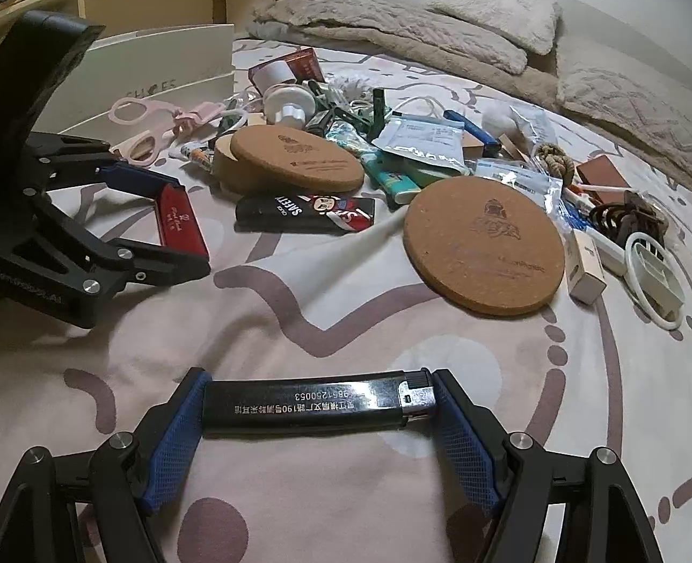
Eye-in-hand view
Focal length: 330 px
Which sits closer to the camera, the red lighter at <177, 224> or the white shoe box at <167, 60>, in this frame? Between the white shoe box at <167, 60> and the red lighter at <177, 224>, the nearer to the camera turns out to be the red lighter.
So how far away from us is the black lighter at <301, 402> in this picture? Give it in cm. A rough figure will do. Measured from the camera, the black lighter at <301, 402> is 10 cm away.
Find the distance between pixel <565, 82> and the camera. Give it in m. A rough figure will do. Seen from the camera, pixel <565, 82> lies at a depth of 0.59 m.
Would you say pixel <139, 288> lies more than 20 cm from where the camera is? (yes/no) No
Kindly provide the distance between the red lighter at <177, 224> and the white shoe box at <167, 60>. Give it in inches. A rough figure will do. Measured in 3D, the distance from the red lighter at <177, 224> to the white shoe box at <167, 60> is 10 in.
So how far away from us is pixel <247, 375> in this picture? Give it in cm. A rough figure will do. The distance from the camera to pixel <247, 375> is 11 cm.
